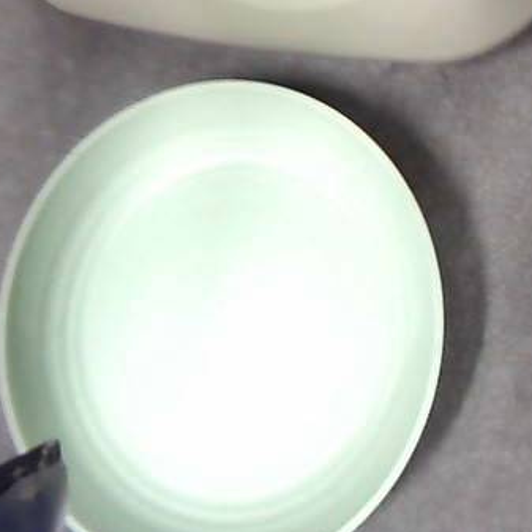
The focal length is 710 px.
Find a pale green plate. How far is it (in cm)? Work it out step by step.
Location: (220, 310)
Endpoints: (90, 135), (354, 527)
Span in the image = √((354 − 90)² + (527 − 135)²) = 473 px
True span ≈ 19.8 cm
Depth = focal length × true span / span in the image = 710 × 19.8 / 473 = 29.7 cm
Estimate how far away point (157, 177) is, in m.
0.312
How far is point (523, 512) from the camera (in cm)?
25.8
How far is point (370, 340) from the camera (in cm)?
28.0
